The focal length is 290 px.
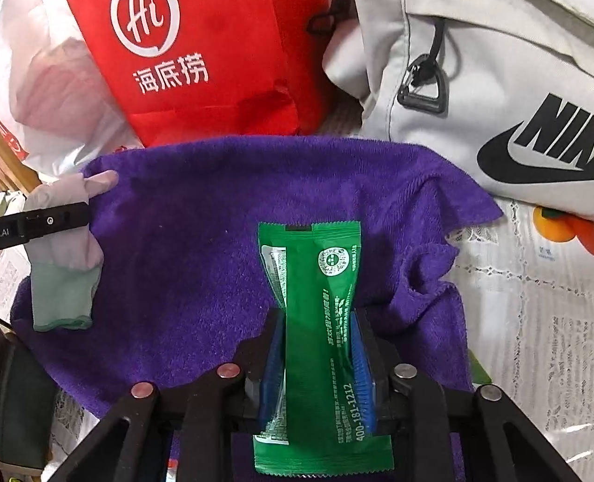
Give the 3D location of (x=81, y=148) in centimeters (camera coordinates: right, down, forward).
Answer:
(-27.5, -11.6, 27.3)

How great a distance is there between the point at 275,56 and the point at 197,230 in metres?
0.14

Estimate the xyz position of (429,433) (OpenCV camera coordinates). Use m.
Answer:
(0.028, 0.043, 0.048)

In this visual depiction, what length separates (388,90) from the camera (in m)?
0.17

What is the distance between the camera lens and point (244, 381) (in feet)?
0.24

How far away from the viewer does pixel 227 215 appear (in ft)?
0.70

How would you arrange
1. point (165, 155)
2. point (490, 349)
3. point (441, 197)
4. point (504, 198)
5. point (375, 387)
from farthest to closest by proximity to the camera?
1. point (165, 155)
2. point (504, 198)
3. point (441, 197)
4. point (490, 349)
5. point (375, 387)

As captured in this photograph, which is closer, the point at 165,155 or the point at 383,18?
the point at 383,18

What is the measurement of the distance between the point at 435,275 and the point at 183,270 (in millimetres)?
161

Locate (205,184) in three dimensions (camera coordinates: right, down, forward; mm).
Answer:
(-78, -49, 235)

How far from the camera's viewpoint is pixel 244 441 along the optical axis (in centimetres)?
11.8

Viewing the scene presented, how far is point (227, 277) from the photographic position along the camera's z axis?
18.2 centimetres

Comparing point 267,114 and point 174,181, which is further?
point 174,181

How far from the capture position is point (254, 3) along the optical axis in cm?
13.9

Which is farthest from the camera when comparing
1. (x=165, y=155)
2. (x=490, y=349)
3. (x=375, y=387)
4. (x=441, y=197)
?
(x=165, y=155)

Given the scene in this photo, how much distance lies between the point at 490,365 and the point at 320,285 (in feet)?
0.36

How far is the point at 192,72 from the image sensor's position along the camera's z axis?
197 mm

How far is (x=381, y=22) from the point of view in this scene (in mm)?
143

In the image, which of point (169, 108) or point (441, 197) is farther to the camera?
point (169, 108)

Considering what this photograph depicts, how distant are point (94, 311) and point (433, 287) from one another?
23.7 centimetres

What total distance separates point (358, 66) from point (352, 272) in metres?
0.15

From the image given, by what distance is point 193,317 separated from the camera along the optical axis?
17.0 centimetres

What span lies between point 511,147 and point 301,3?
0.607ft
